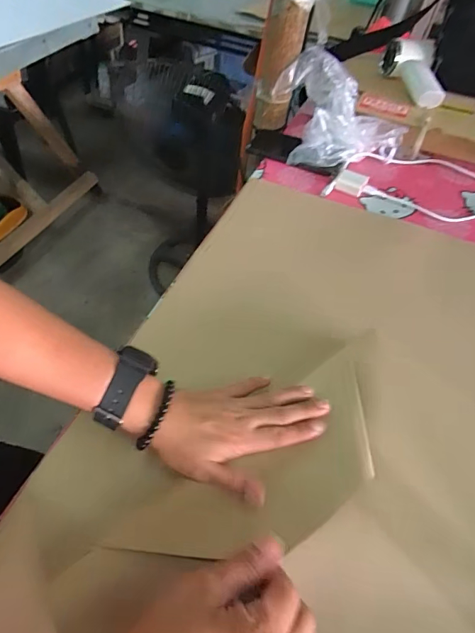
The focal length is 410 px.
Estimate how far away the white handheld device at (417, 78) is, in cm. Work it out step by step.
Opposite edges: (420, 39), (420, 108)
Real size ~ 12.0 cm
Apparent size = 108 - 39 = 69 px
Depth = focal length * real size / apparent size = 410 * 12.0 / 69 = 71.3 cm
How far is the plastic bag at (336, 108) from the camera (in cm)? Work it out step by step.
Opposite edges: (297, 57), (392, 158)
Real size ~ 23.1 cm
Apparent size = sqrt((392 - 297)**2 + (158 - 57)**2) = 139 px
Depth = focal length * real size / apparent size = 410 * 23.1 / 139 = 68.1 cm
